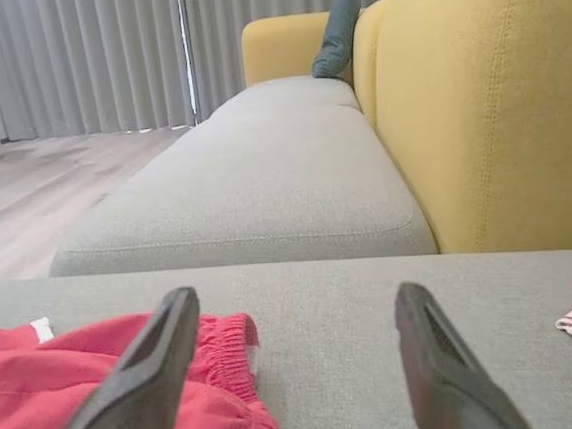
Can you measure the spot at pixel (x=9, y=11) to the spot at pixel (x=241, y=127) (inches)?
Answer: Around 130.6 inches.
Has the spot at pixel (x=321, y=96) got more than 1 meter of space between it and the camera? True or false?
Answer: true
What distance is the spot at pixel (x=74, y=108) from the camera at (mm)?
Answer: 3940 millimeters, roughly.
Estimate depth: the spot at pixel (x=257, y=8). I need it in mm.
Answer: The spot at pixel (x=257, y=8) sits about 3640 millimeters away.
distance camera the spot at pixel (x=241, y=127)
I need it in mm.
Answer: Close to 1327 millimeters.
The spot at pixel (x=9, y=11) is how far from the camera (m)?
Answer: It's about 3.736 meters away.
